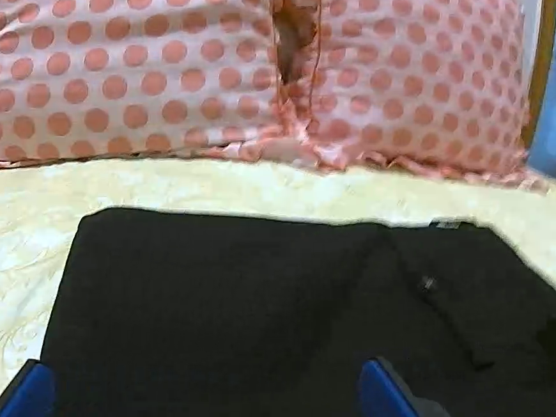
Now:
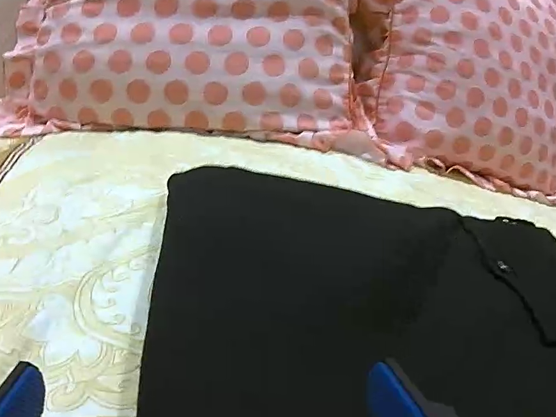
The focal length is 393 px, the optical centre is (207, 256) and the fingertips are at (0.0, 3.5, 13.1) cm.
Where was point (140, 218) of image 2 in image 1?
[52, 267]
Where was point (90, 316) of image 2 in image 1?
[0, 378]
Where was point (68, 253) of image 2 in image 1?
out of view
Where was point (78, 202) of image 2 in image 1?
out of view
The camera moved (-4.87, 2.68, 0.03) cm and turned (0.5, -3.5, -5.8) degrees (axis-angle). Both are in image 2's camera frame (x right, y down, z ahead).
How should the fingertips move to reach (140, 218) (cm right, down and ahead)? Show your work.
Same point in image 1: (52, 267)
Lens distortion: too large to triangulate
Estimated depth ≈ 28.0 cm
Right of the camera ≈ -4.9 cm
Down from the camera ≈ -2.8 cm
From the fingertips = (right, down, depth) - fingertips = (-4.9, -2.8, 28.0) - (0.0, 3.5, 13.1) = (-4.9, -6.3, 14.9) cm
Is that point where the fingertips would close? no
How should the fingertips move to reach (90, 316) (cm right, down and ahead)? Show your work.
Same point in image 1: (0, 378)
Lens distortion: too large to triangulate
Estimated depth ≈ 19.5 cm
Right of the camera ≈ -6.1 cm
Down from the camera ≈ 3.1 cm
From the fingertips = (right, down, depth) - fingertips = (-6.1, 3.1, 19.5) - (0.0, 3.5, 13.1) = (-6.1, -0.4, 6.4) cm
Is that point where the fingertips would close? no
